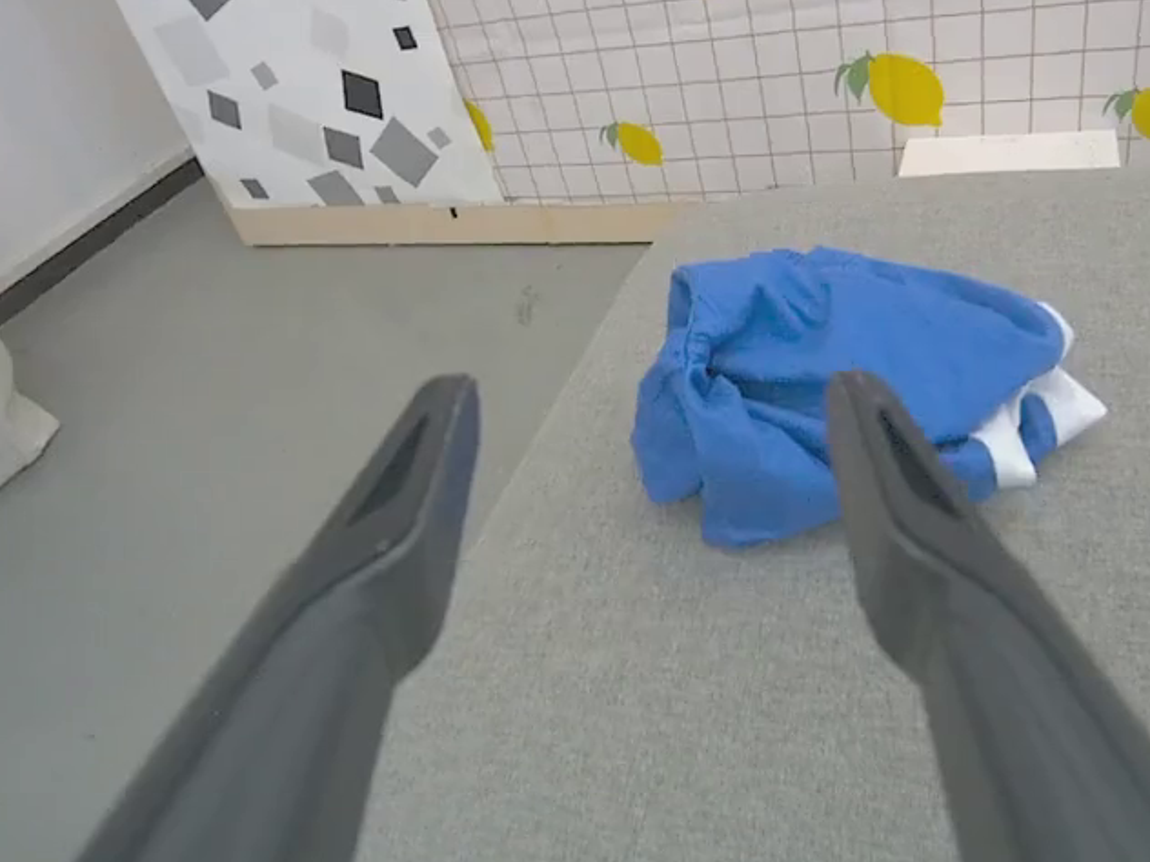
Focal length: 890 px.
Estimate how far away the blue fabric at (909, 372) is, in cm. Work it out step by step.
Physical size ≈ 15.2 cm
Opposite edges: (636, 419), (1063, 346)
Size in pixels = √((1063 - 636)² + (419 - 346)²) = 433 px
Distance from the camera = focal length × physical size / size in pixels = 890 × 15.2 / 433 = 31.2 cm
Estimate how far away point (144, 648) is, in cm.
87.9
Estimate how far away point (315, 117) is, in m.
1.296
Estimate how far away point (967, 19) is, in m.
0.913
